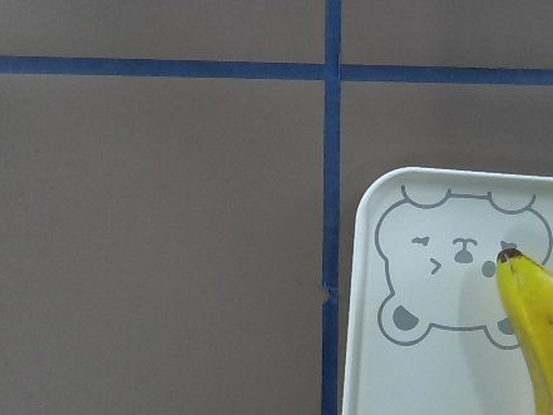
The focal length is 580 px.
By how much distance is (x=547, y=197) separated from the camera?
364 mm

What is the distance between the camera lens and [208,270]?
1.164 feet

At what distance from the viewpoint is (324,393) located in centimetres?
36.3

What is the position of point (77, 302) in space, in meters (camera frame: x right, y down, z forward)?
(-0.118, 0.057, 0.351)

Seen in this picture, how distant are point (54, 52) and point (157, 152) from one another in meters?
0.083

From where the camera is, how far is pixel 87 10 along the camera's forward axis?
13.51 inches

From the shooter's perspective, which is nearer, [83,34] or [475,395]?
[83,34]

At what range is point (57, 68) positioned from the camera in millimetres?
344

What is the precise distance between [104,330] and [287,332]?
0.360 feet

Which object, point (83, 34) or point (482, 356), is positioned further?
point (482, 356)

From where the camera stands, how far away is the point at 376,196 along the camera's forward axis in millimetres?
354

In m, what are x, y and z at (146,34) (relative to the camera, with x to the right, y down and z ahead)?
(-0.077, -0.102, 0.345)

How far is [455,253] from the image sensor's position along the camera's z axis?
362 mm

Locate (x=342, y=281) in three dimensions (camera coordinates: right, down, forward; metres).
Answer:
(0.041, 0.046, 0.360)

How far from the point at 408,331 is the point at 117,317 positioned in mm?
178

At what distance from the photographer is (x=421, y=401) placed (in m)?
0.364

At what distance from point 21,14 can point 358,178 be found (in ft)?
0.723

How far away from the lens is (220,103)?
0.350 meters

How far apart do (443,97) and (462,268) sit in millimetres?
108

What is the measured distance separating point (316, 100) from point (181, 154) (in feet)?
0.289
